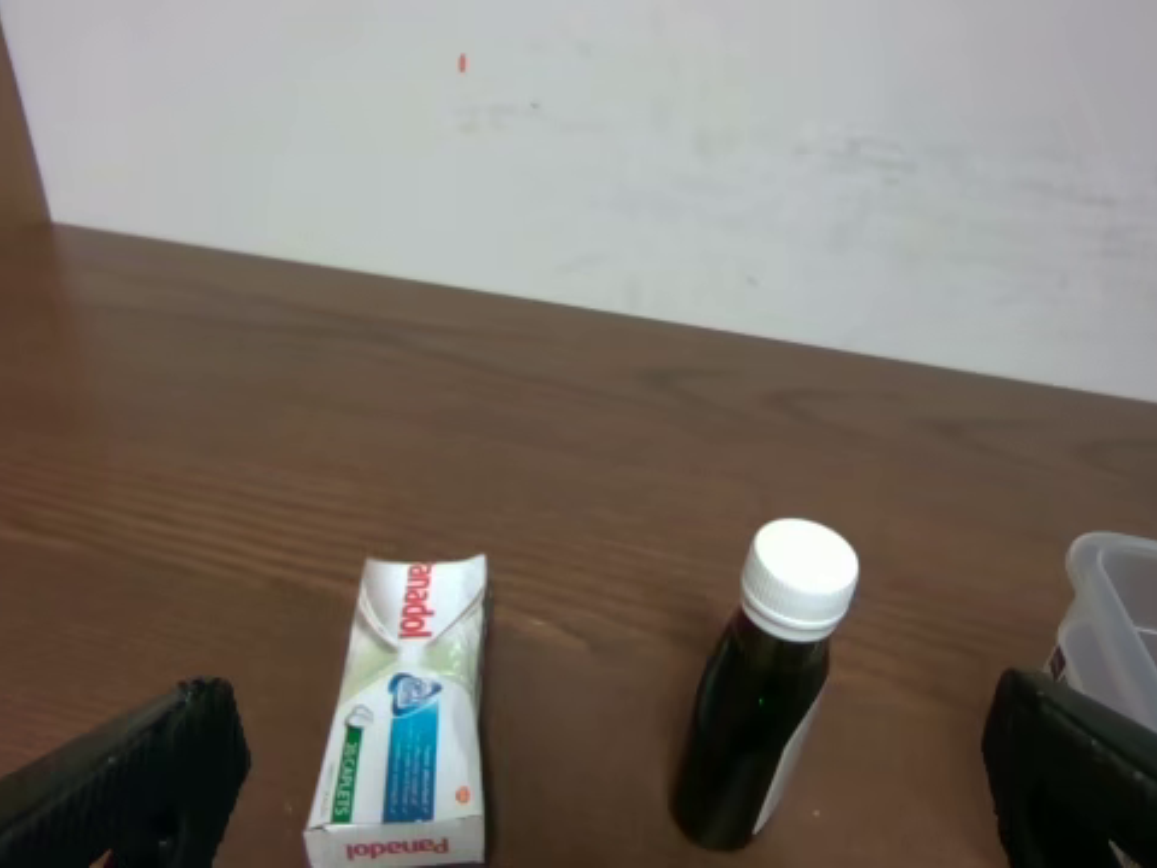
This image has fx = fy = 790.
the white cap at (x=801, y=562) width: 28 mm.
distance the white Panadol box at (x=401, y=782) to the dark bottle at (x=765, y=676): 113 mm.
